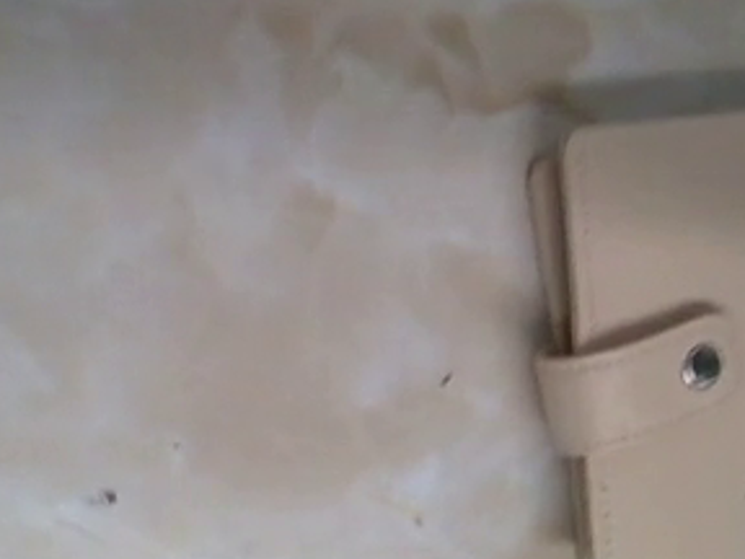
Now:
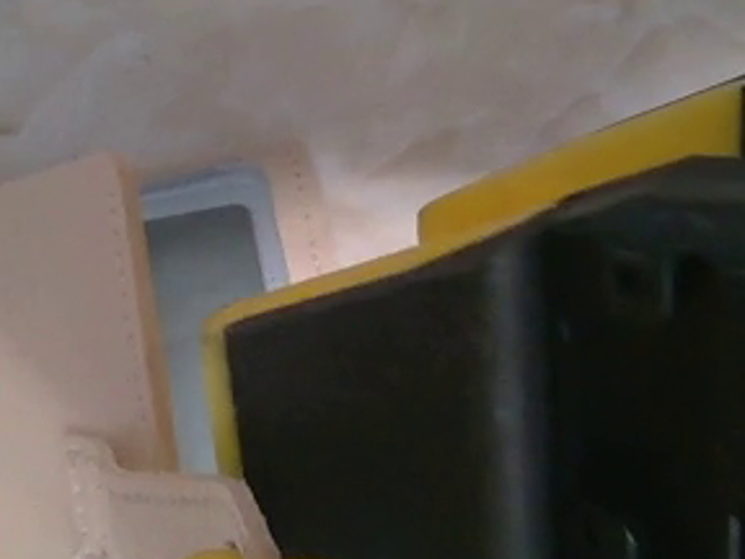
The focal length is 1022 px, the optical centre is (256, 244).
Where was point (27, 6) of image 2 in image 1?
[640, 18]
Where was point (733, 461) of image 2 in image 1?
moved
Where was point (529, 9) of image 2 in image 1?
out of view
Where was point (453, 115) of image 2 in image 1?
out of view
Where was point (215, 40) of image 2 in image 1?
out of view
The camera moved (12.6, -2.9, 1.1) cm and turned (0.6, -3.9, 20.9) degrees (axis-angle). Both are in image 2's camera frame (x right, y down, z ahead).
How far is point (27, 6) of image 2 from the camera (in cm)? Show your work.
In image 1: (640, 18)
Lens distortion: small
Corrected for the turn = (640, 18) rotated by (-0.6, 3.9, -20.9) degrees = (611, -114)
Parallax in x = 611 - 27 = 584 px
Pixels from centre = 611 - 256 = 355 px
Depth = (focal length * move right - pixels from centre * move ahead) / parallax = (1022 * 12.6 - 355 * 1.1) / 584 = (12877.2 - 390.5) / 584 = 12486.7 / 584 = 21.4 cm
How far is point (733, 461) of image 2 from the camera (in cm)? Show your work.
In image 1: it moved, so can't triangulate
Depth: about 8.1 cm
